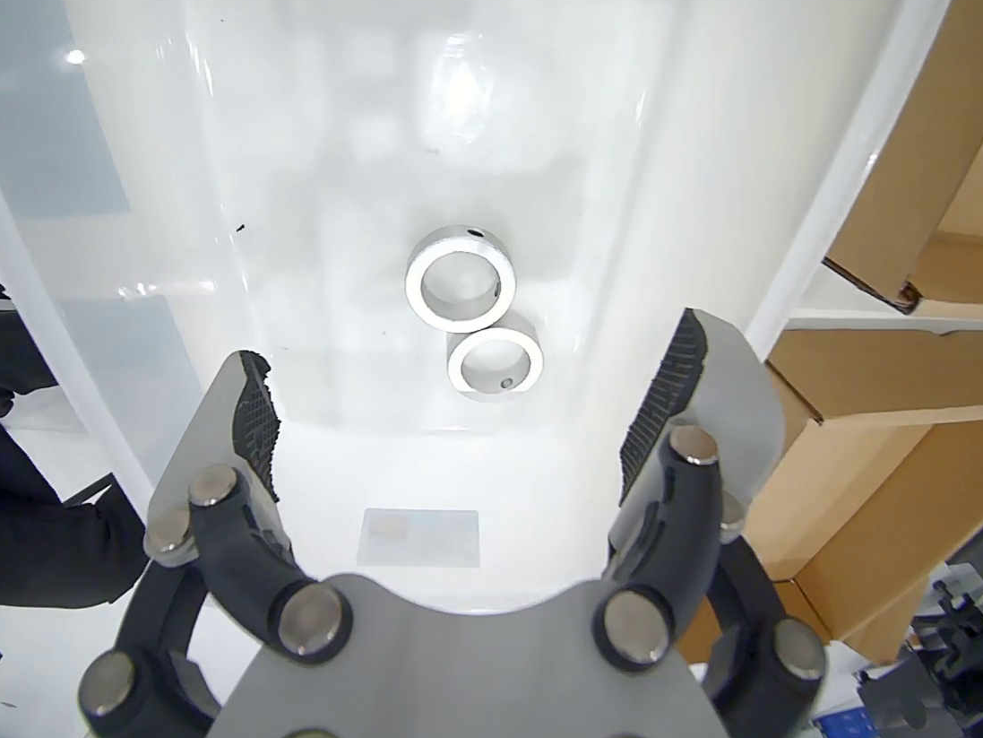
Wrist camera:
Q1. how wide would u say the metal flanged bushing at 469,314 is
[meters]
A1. about 0.050 meters

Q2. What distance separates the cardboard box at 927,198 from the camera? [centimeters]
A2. about 13.2 centimeters

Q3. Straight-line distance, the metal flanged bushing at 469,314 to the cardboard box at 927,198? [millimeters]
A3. about 180 millimeters

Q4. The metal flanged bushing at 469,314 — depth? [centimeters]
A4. about 21.0 centimeters

